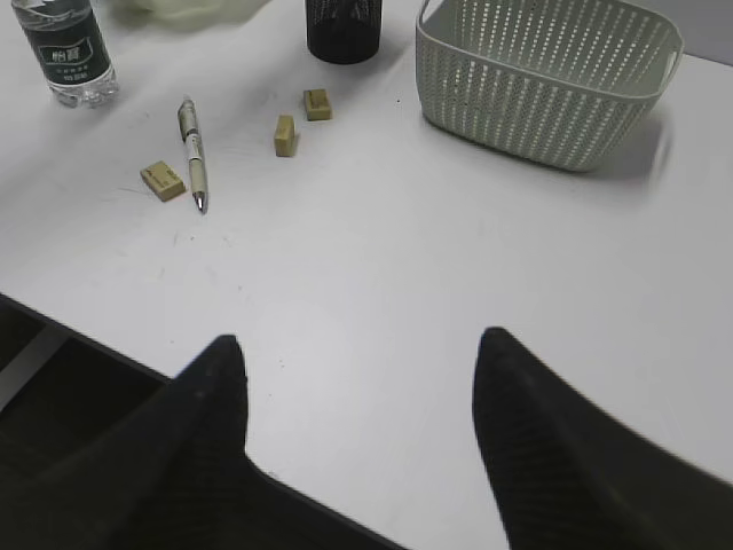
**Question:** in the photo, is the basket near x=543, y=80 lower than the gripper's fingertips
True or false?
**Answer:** False.

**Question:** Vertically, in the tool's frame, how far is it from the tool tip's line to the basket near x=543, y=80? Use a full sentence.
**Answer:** The up/down offset of the basket from the tool axis, in the gripper's frame, is 0.016 metres up.

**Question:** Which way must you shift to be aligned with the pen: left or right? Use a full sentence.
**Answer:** In the photo, the pen is found to the left of the gripper.

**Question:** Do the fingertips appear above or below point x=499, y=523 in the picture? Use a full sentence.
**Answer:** In the picture, the fingertips are above point x=499, y=523.

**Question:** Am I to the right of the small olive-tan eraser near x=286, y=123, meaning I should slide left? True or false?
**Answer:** true

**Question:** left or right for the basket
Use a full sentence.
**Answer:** Relative to my fingers, the basket is on my right.

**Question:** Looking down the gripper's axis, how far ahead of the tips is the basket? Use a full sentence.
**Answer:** The axial distance from the jaws to the basket is 0.334 metres.

